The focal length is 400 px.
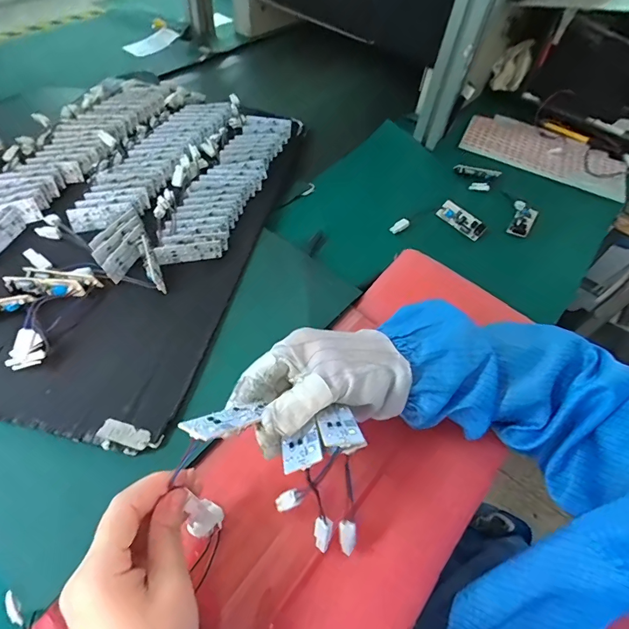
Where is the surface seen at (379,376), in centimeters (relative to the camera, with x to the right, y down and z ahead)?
(4.5, 4.3, 28.0)

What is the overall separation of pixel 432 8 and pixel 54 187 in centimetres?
52.1

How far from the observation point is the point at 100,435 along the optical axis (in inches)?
12.32

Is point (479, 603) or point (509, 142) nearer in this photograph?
point (479, 603)

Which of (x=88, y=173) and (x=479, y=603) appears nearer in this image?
(x=479, y=603)

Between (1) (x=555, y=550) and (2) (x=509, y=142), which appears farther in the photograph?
(2) (x=509, y=142)

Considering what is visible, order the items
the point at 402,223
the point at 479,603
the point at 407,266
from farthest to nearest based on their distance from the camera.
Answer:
the point at 402,223
the point at 407,266
the point at 479,603

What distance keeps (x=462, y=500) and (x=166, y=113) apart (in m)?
0.606

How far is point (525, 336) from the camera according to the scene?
1.171 ft

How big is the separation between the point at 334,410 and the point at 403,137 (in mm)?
493

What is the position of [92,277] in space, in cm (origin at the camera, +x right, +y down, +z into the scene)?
(-21.2, -3.5, 38.3)

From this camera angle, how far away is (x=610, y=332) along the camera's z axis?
48.70 inches

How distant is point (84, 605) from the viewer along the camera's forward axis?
19.2 centimetres

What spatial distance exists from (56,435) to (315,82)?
0.810 meters

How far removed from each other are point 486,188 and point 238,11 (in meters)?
0.631

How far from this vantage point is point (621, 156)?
663 millimetres

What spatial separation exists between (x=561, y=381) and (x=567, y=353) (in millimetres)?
28

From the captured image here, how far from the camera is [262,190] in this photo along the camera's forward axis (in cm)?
51.7

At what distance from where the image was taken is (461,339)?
0.317 metres

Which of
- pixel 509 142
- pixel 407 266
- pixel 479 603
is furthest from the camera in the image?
pixel 509 142

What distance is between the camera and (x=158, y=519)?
234 mm

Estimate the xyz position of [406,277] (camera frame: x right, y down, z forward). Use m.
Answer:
(0.102, -0.041, 0.446)

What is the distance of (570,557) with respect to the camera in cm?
25.4
